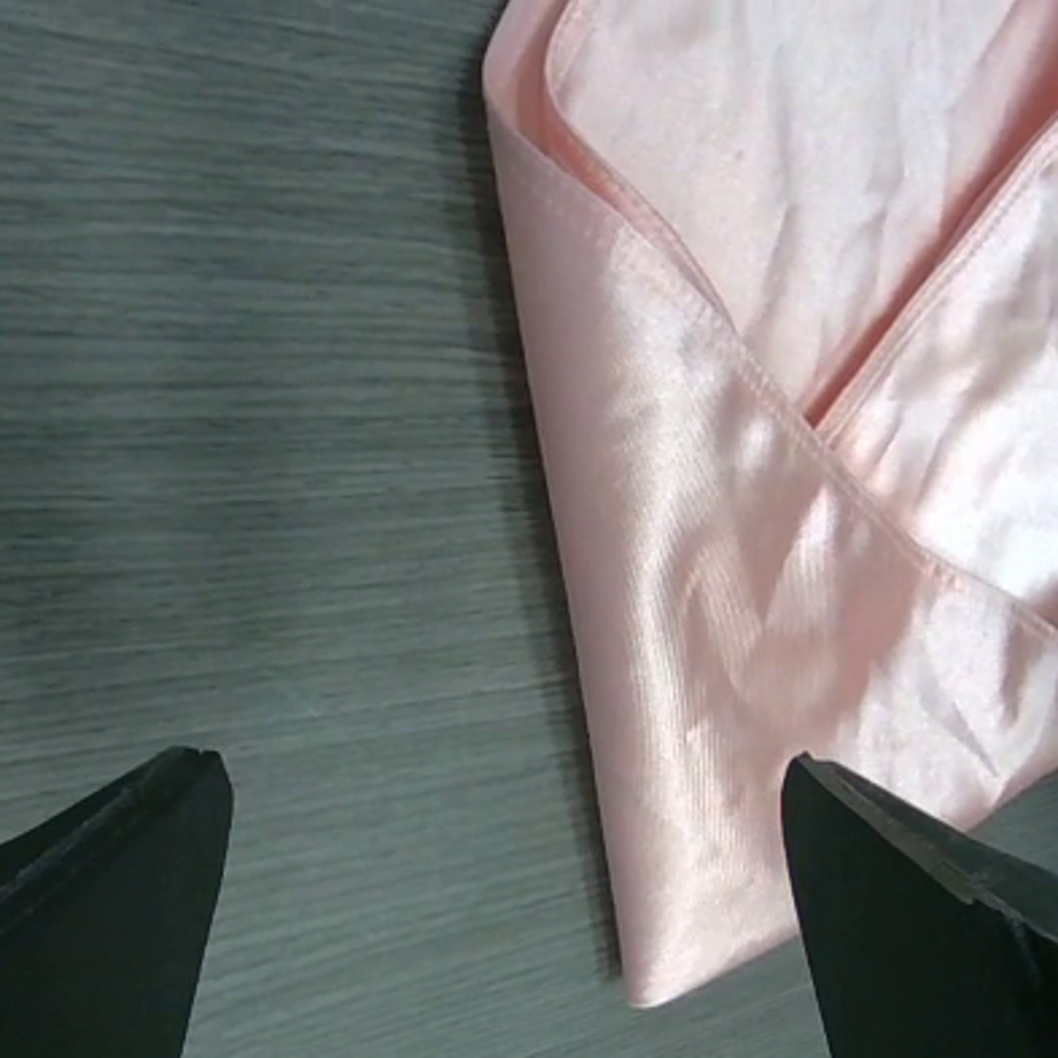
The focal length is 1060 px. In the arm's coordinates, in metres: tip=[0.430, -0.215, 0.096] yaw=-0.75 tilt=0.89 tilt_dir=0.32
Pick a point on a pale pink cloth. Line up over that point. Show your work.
Pale pink cloth: at (838, 249)
Where the gripper would land: (310, 698)
Offset right in the image ≈ 0.139 m
Offset up in the image ≈ 0.105 m
Image right, in the arm's axes = (cos(yaw), sin(yaw)) = (cos(-0.75), sin(-0.75)) = (0.732, -0.682)
Image up, in the arm's axes = (-sin(yaw), cos(yaw)) = (0.682, 0.732)
Move = offset right × image right + offset up × image up = 0.139 × (0.732, -0.682) + 0.105 × (0.682, 0.732) = (0.173, -0.018) m
Target = tip + move = (0.430, -0.215) + (0.173, -0.018) = (0.603, -0.233) m
Distance to move = √(0.173² + (-0.018)²) = 0.174 m
Lined up already (within 0.02 m)? 0.174 ≥ 0.02, so no
